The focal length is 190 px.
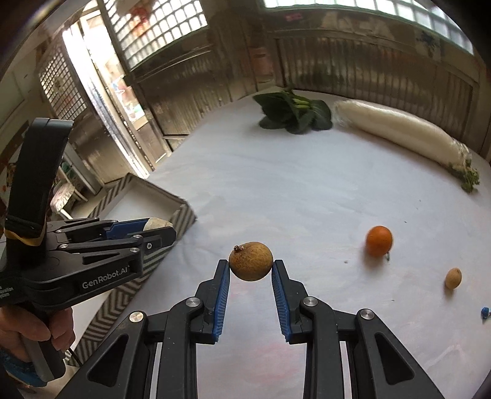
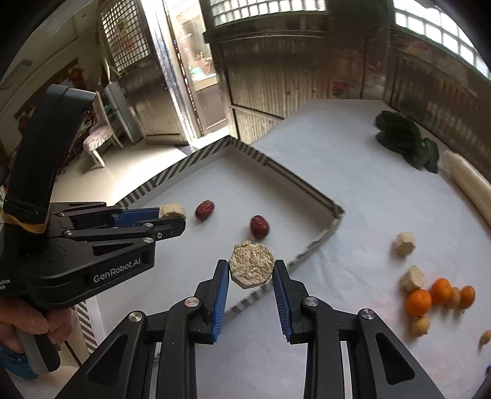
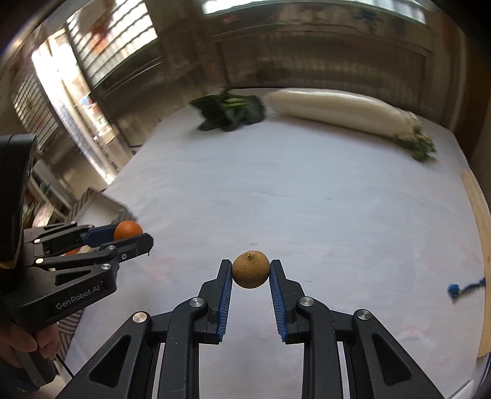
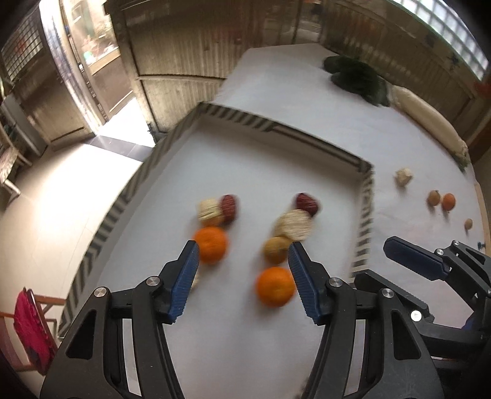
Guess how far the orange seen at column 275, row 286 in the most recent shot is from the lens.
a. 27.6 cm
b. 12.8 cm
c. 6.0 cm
b

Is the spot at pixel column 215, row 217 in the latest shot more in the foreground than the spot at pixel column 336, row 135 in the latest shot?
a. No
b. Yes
b

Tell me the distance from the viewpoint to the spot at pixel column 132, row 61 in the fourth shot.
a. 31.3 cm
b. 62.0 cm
b

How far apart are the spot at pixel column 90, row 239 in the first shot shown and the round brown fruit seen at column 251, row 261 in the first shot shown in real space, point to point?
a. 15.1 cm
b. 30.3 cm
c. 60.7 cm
a

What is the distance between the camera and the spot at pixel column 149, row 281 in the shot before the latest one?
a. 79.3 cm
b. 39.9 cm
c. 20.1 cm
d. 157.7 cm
c

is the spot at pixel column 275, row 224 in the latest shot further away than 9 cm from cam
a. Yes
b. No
a

